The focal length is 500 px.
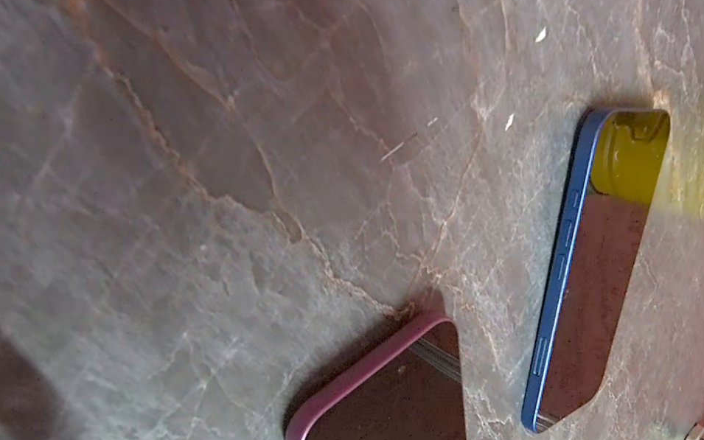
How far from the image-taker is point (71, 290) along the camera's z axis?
10.0 centimetres

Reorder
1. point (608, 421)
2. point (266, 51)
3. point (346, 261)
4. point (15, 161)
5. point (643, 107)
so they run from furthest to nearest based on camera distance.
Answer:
1. point (608, 421)
2. point (643, 107)
3. point (346, 261)
4. point (266, 51)
5. point (15, 161)

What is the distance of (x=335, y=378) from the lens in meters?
0.147

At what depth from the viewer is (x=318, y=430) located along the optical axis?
13.7 centimetres

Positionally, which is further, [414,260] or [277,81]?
[414,260]

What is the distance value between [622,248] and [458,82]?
0.142m

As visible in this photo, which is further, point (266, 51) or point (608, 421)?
point (608, 421)

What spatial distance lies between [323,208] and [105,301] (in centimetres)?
6.0

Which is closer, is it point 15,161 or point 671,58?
point 15,161

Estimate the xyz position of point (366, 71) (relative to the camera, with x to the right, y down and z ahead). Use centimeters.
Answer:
(0.3, -3.6, 14.0)

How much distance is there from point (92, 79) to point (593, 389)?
0.281 meters

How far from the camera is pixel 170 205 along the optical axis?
0.111m

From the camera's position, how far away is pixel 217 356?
12.4 centimetres

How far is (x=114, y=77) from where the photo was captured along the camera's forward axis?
0.328 ft

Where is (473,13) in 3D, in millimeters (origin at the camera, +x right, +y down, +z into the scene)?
(36, -57, 163)

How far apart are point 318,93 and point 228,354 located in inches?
2.63

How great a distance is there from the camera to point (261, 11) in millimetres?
118

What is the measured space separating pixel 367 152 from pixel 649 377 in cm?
33.4

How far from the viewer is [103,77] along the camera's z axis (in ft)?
0.324

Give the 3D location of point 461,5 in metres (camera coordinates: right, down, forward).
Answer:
(0.032, -0.057, 0.159)

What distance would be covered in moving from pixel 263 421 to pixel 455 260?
87 millimetres

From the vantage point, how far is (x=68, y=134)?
0.315ft

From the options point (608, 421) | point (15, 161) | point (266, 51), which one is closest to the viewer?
point (15, 161)
